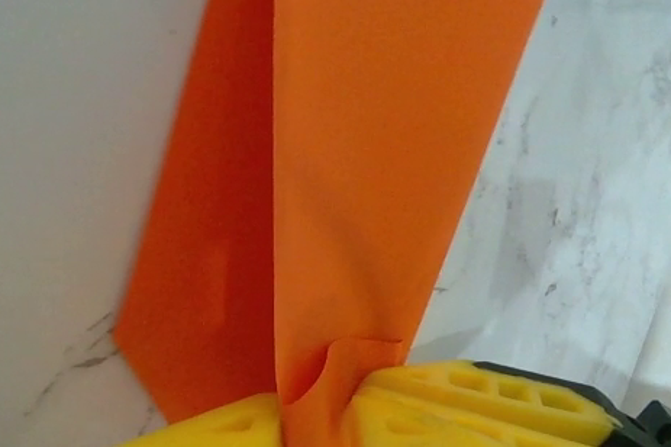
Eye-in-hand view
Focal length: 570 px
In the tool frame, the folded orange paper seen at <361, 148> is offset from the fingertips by 0.3 inches to the right, 1.2 inches up and 1.9 inches forward.
